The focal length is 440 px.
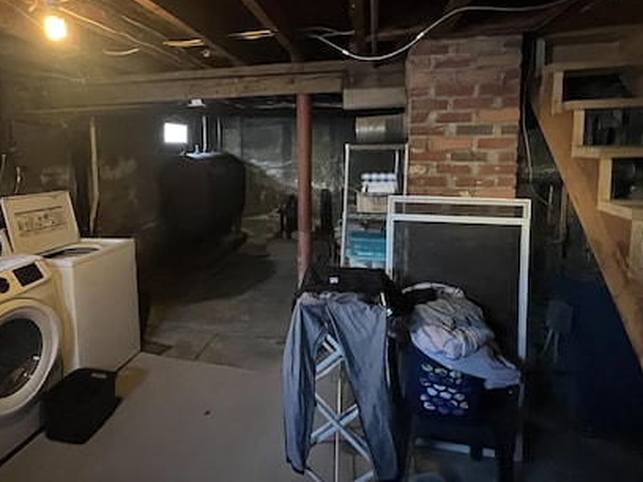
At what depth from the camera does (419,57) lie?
2358 millimetres

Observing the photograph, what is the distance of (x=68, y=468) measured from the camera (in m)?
2.09

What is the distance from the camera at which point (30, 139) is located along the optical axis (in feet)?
10.5

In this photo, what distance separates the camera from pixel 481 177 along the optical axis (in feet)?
7.86

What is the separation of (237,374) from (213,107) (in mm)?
3340

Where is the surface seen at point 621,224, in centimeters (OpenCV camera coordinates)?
(107, -7, 173)

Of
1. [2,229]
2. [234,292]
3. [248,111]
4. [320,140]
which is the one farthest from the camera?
[320,140]

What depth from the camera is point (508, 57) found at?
2.26 metres

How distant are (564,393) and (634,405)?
0.34 meters

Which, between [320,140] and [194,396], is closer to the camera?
[194,396]

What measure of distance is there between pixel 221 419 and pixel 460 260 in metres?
1.59

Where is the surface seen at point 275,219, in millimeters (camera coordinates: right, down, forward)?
(-840, -394, 7494)

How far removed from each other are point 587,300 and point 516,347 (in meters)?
0.62

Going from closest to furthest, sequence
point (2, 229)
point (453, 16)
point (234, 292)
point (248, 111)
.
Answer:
point (453, 16)
point (2, 229)
point (234, 292)
point (248, 111)

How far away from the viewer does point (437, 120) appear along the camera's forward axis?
2.38 meters

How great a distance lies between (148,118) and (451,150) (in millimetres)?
3986

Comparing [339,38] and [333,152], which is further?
[333,152]

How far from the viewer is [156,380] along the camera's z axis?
2.90 metres

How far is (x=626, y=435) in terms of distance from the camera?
103 inches

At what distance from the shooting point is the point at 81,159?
3.82 metres

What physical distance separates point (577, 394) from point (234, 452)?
1879 mm

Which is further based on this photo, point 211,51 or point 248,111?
point 248,111

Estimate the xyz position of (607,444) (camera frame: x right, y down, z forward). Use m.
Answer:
(1.43, 1.01, 2.57)
